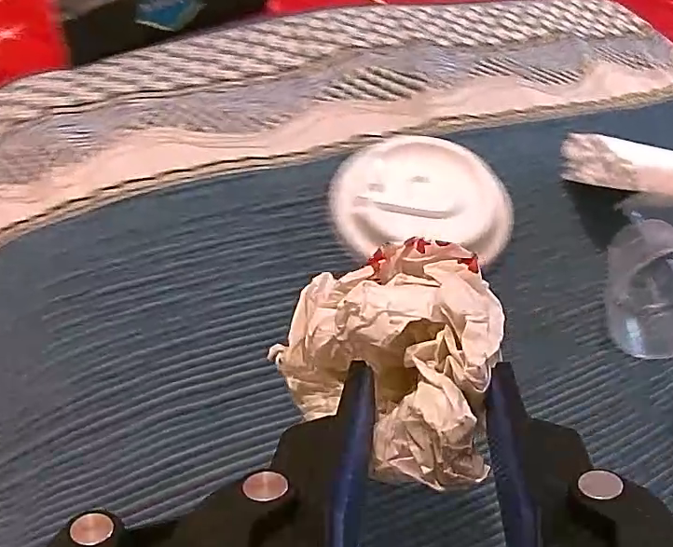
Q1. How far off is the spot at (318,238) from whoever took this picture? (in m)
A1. 0.288

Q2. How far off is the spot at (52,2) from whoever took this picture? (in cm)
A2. 37.5

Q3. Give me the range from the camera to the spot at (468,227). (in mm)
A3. 276

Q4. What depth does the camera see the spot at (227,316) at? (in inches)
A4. 10.1

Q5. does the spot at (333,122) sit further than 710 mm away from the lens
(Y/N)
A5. N

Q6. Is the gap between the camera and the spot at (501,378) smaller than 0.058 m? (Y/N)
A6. N

